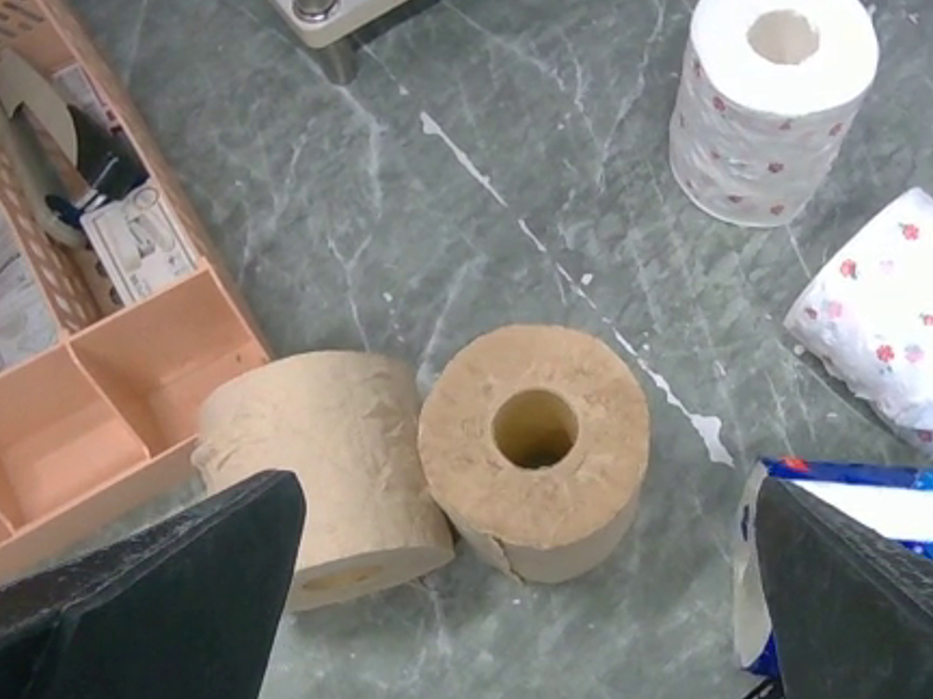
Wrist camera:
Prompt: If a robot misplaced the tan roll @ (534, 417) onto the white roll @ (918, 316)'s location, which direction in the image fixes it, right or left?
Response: left

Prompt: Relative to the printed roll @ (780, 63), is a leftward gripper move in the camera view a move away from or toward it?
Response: away from

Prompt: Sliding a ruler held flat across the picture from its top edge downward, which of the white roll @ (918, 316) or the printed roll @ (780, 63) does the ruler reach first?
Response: the printed roll

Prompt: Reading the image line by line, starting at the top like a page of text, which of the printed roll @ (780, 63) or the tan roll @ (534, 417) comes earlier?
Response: the printed roll

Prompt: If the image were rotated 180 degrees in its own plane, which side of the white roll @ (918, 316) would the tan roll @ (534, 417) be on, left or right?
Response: right

